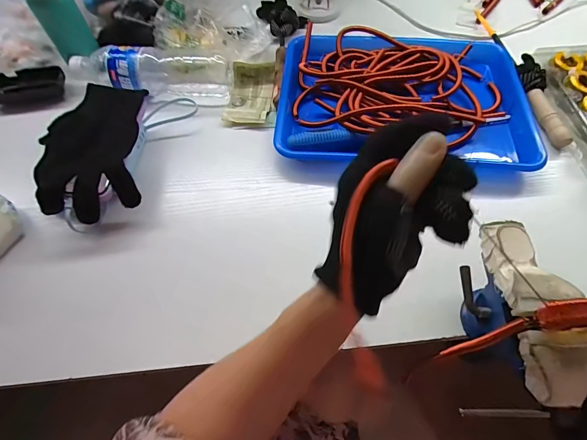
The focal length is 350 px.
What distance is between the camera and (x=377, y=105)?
482 mm

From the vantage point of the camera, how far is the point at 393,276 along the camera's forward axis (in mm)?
242

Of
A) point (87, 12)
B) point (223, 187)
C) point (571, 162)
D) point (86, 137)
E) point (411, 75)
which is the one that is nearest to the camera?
point (86, 137)

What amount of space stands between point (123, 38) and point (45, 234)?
354mm

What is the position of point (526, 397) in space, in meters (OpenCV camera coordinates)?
(0.471, 0.359, 0.703)

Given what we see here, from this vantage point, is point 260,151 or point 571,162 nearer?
point 571,162

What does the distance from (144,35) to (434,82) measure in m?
0.44

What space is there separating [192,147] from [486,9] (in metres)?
0.58

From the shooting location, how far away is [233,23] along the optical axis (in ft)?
1.94

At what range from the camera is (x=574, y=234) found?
0.43 meters

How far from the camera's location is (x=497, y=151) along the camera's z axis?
46.3 centimetres

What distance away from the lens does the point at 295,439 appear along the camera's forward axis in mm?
399

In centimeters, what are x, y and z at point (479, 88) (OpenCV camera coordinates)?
(27.6, -19.6, 51.6)

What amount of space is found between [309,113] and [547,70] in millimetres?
345

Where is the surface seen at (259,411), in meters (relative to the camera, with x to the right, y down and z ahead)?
(-0.025, 0.140, 0.254)

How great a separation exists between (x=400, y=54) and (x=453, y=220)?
40.4cm

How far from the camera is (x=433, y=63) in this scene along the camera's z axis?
0.52 m

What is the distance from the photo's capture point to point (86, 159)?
0.39m

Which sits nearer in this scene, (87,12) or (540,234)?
(540,234)

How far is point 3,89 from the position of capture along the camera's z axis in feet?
1.88

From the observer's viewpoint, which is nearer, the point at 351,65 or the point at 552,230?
the point at 552,230

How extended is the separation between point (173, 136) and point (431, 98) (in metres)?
0.36

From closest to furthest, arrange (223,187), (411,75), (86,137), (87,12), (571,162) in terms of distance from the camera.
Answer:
(86,137)
(571,162)
(411,75)
(223,187)
(87,12)
